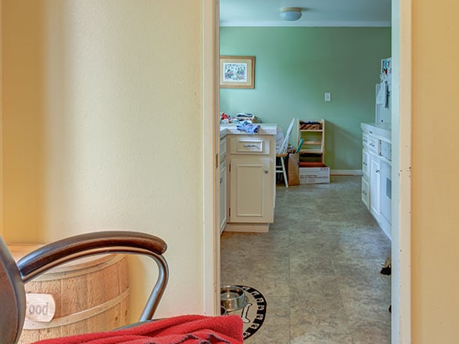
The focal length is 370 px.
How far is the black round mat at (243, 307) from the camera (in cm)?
206.5
